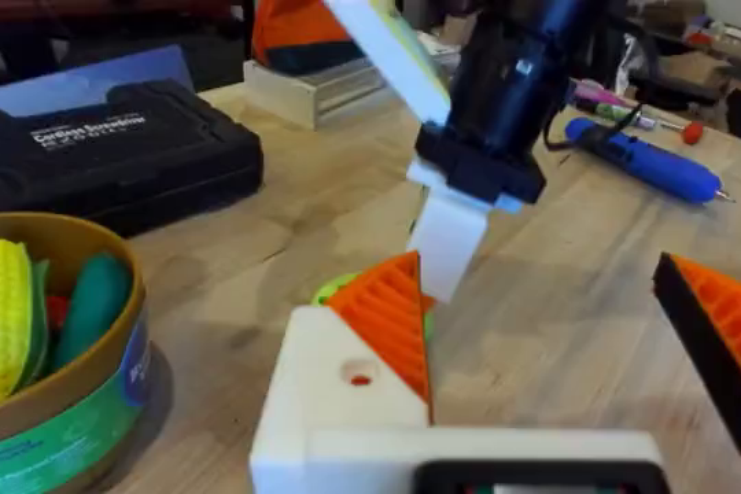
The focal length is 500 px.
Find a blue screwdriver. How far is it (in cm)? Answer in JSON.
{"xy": [657, 166], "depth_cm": 61.2}
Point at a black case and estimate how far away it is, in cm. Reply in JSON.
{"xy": [133, 162], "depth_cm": 39.2}
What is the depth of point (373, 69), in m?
0.691
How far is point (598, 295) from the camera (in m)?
0.448
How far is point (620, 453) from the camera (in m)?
0.081
